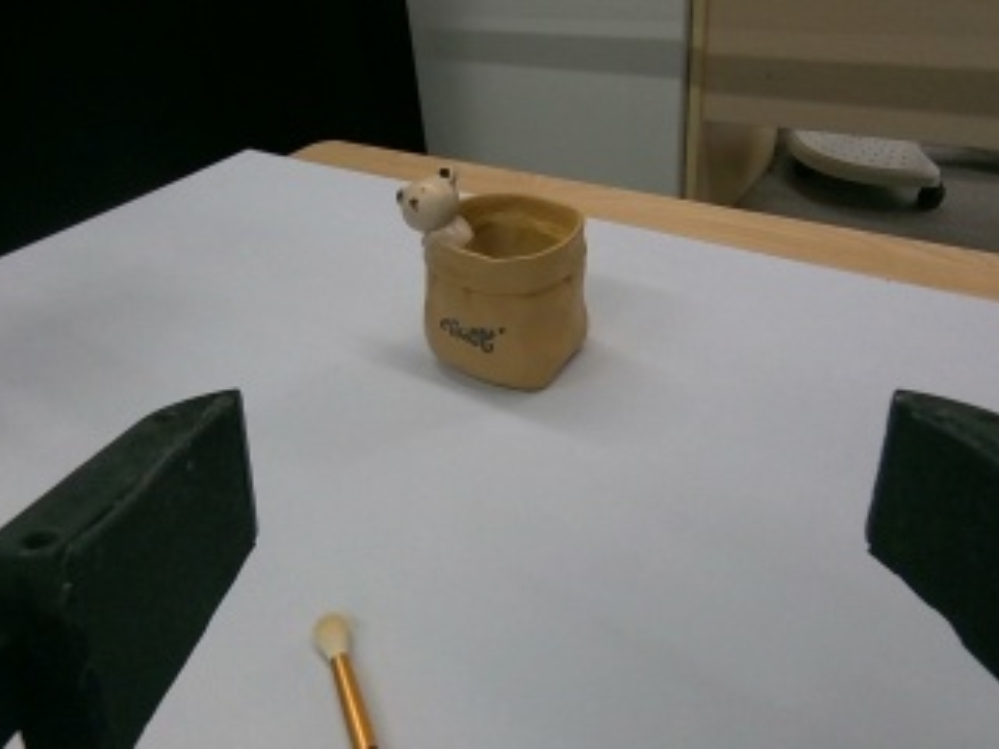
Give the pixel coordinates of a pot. (507, 291)
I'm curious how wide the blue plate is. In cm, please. Not in view
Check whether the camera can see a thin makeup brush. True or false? True
